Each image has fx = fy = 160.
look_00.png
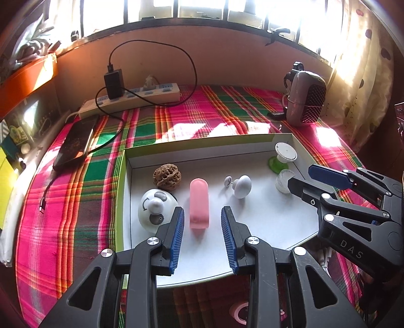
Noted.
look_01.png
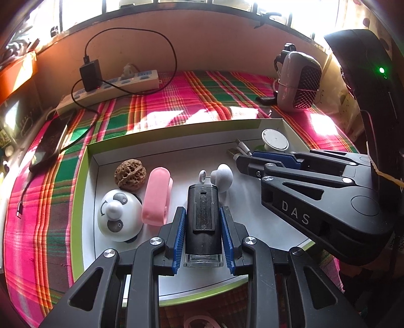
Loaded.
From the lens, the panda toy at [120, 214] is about 10.6 cm away.
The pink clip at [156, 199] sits 11.4 cm from the camera.
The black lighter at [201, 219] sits 10.8 cm from the camera.
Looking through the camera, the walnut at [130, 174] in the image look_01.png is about 12.3 cm away.
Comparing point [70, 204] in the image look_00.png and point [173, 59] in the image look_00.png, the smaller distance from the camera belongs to point [70, 204] in the image look_00.png.
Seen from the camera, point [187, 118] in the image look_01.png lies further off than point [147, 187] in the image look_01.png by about 9.9 cm.
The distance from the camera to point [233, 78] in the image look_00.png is 42.9 cm.
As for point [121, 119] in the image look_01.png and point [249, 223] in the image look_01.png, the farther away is point [121, 119] in the image look_01.png.
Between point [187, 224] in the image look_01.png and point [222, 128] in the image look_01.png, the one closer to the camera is point [187, 224] in the image look_01.png.
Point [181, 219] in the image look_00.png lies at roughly 10.3 cm from the camera.
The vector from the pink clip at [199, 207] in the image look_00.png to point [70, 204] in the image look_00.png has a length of 17.2 cm.
